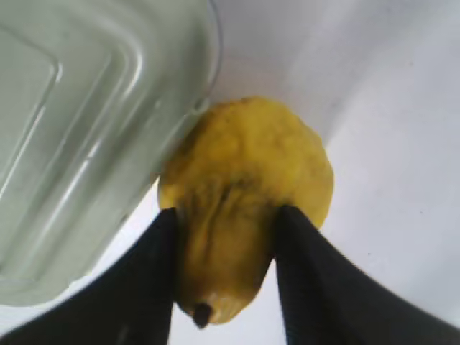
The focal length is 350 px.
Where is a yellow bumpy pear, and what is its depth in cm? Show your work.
Position in the image: (249, 161)
Opposite edges: (174, 153), (273, 244)
Size in pixels = √((273 − 174)² + (244 − 153)²) = 134 px
True size ≈ 4.5 cm
Depth = focal length × true size / size in pixels = 350 × 4.5 / 134 = 11.8 cm
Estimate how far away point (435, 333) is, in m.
0.056
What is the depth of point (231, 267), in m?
0.102
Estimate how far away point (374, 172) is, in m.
0.182
